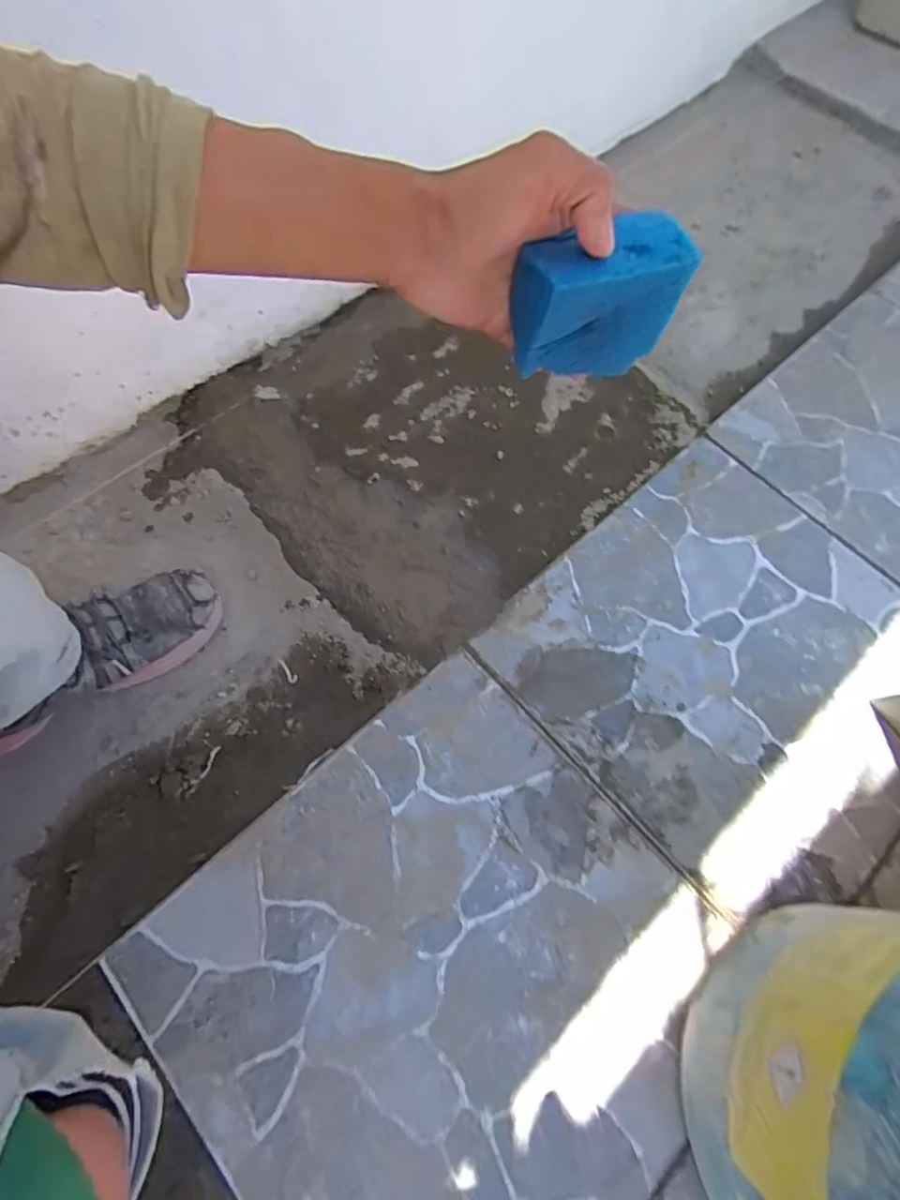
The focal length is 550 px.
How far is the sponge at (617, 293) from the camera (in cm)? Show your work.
Edge pixels: (514, 266), (699, 265)
Real size ≈ 10.7 cm
Size in the image = √((699 - 514)² + (266 - 265)²) = 185 px
Depth = focal length × real size / size in the image = 550 × 10.7 / 185 = 31.8 cm
